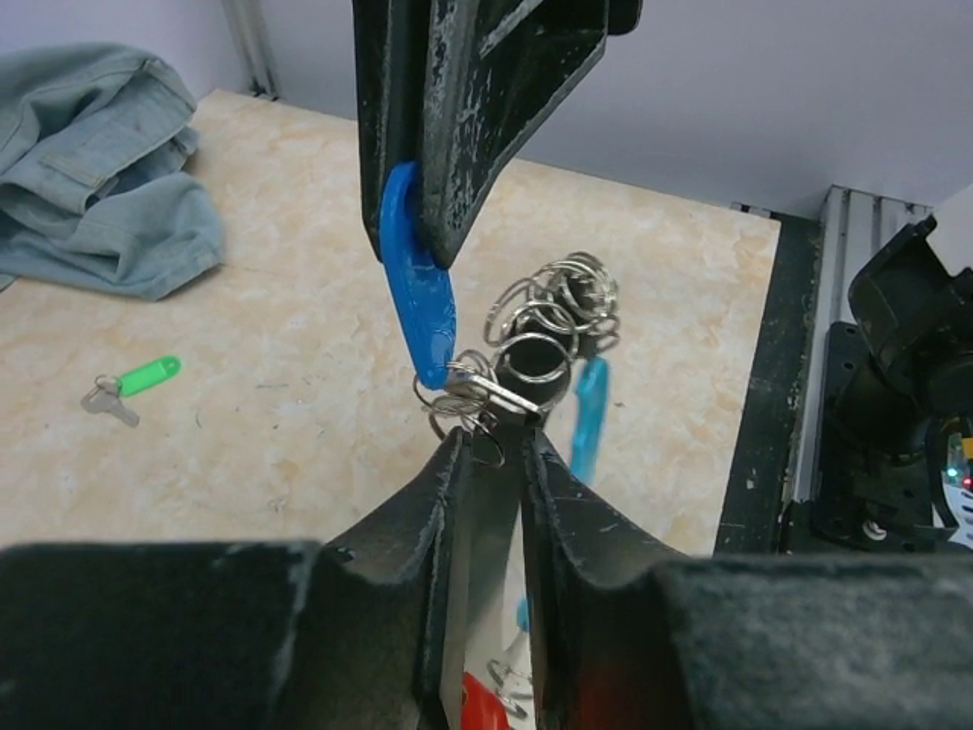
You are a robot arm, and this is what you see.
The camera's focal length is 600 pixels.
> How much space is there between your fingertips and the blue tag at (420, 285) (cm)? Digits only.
5.7
